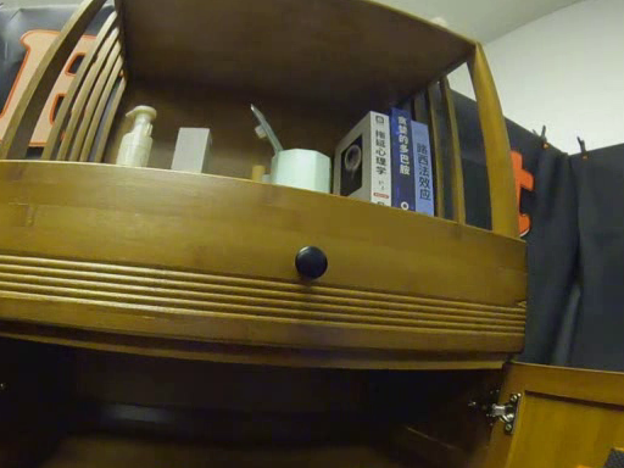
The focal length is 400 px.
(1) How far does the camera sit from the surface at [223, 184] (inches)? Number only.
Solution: 11.6
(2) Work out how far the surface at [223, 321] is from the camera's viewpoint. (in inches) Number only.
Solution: 10.4
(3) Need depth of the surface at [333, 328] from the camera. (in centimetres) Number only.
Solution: 28.7
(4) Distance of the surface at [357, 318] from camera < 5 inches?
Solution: no
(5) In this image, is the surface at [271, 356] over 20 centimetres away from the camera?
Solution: yes
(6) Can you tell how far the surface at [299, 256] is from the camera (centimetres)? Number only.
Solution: 28.7
